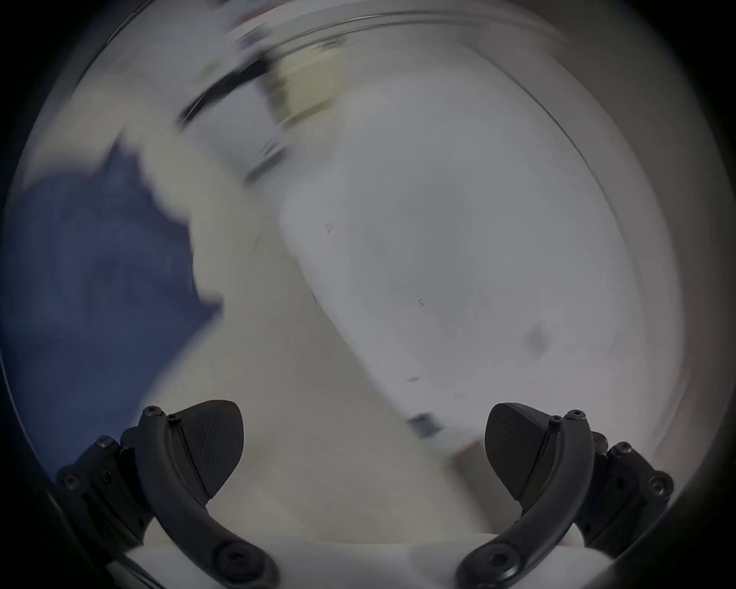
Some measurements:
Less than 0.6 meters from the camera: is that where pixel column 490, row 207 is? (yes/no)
no
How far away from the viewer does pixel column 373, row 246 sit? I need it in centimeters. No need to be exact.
118 centimeters
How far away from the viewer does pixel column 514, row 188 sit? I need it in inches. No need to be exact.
45 inches
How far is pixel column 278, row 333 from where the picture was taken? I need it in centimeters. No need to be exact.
57 centimeters
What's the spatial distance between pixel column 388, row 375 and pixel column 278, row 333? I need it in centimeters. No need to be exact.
79 centimeters
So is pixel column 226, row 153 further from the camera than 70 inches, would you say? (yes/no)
no
